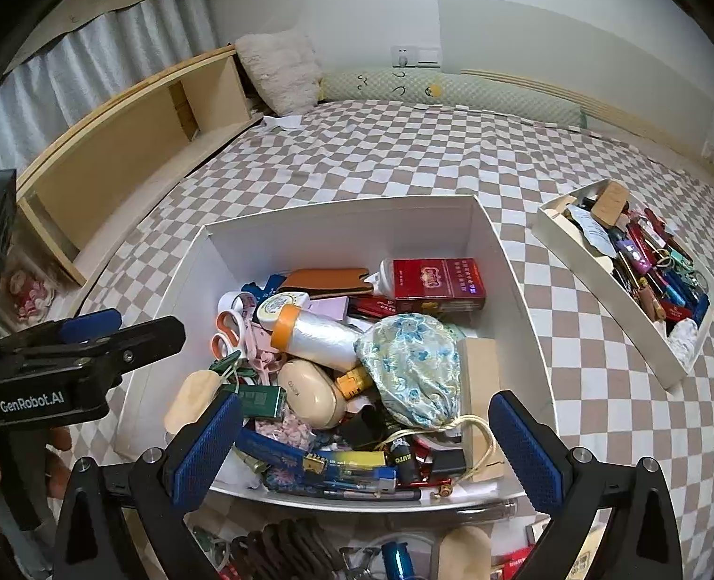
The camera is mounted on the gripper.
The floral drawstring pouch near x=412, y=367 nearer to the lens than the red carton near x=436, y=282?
yes

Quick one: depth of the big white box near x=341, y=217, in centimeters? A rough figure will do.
~30 centimeters

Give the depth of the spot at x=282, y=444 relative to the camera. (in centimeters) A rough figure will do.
~19 centimeters

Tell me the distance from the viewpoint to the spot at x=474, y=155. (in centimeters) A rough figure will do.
~52 centimeters

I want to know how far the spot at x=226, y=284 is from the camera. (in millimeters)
~348 millimeters

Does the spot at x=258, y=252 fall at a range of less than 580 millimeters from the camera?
yes

